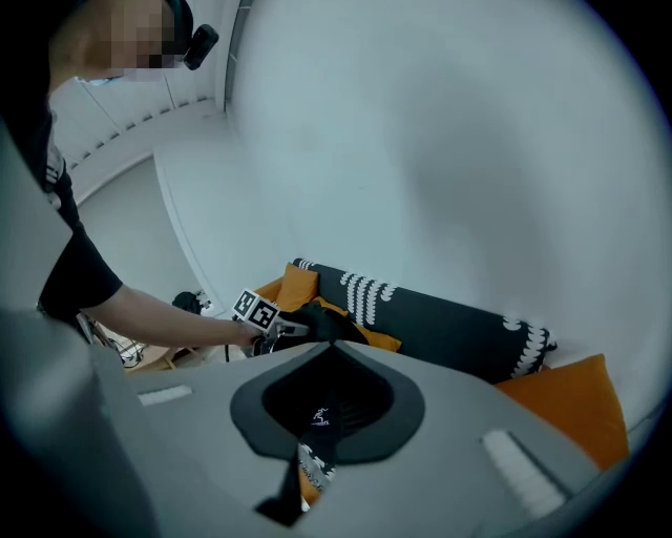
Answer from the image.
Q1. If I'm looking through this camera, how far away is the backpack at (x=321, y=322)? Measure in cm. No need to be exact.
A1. 38 cm.

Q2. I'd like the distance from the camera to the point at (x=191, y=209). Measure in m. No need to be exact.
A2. 1.31 m.

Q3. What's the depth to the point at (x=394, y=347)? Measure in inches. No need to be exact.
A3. 20 in.

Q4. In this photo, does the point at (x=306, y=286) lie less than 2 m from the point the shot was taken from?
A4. Yes.

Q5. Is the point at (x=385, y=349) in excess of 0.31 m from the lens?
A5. Yes.

